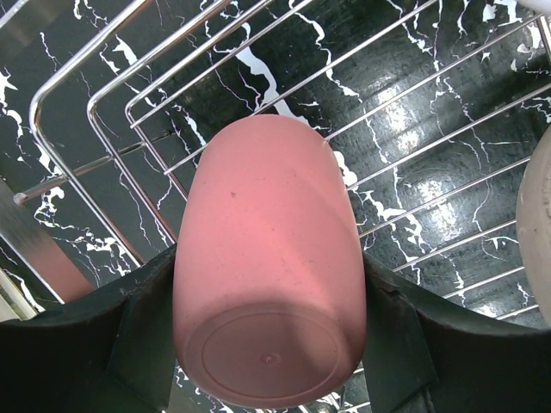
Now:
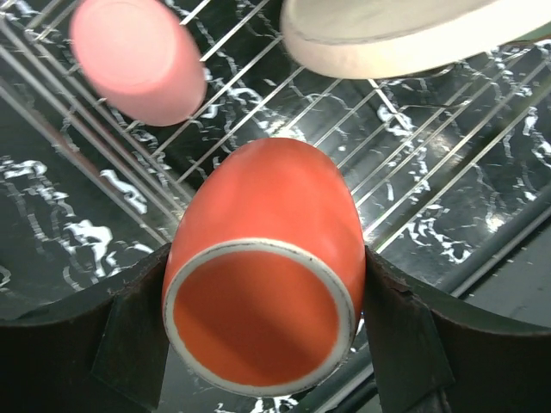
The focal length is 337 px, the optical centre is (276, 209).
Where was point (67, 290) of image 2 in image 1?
hidden
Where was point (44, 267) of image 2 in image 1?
hidden
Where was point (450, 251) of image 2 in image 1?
out of view
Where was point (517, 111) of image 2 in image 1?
out of view
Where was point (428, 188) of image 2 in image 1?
out of view
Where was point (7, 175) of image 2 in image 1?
[86, 247]
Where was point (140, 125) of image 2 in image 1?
hidden
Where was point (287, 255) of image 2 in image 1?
moved
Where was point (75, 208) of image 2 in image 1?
hidden
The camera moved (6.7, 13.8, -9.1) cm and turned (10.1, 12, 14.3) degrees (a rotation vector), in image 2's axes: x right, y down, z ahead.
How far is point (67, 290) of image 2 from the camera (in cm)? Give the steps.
Match in image 1: hidden, so can't triangulate
Depth: about 32.0 cm
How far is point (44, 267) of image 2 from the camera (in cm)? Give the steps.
Match in image 1: hidden, so can't triangulate
Depth: about 31.3 cm
